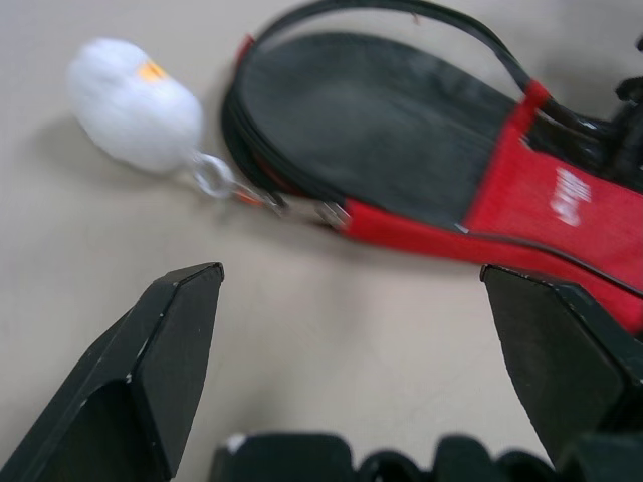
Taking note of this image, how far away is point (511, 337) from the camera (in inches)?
3.49

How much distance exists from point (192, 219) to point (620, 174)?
0.225 meters

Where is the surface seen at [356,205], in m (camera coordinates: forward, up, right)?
(0.166, 0.016, 0.014)

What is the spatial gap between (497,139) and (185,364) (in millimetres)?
201

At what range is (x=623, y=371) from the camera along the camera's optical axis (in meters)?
0.060

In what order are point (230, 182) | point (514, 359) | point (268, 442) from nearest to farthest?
point (268, 442)
point (514, 359)
point (230, 182)

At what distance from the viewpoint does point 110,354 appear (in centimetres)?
6.1

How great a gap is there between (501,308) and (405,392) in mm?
75

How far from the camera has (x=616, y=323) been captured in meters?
0.067

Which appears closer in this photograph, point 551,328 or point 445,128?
point 551,328

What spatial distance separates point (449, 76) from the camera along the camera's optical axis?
0.231m

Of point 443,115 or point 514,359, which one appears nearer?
point 514,359

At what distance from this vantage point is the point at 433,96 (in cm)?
22.1

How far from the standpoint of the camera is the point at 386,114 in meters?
0.205

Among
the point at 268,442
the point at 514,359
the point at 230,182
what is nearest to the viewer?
the point at 268,442

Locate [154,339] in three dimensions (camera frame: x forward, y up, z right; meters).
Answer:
(0.063, -0.016, -0.027)

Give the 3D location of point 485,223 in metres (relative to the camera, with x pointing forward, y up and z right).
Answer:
(0.179, 0.009, 0.074)

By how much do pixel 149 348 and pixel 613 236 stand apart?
210mm

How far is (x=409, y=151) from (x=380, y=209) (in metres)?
0.044

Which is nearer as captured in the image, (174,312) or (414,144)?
(174,312)

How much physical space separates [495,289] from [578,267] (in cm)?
10.6

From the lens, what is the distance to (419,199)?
0.587 ft

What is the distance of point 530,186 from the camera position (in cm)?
19.8
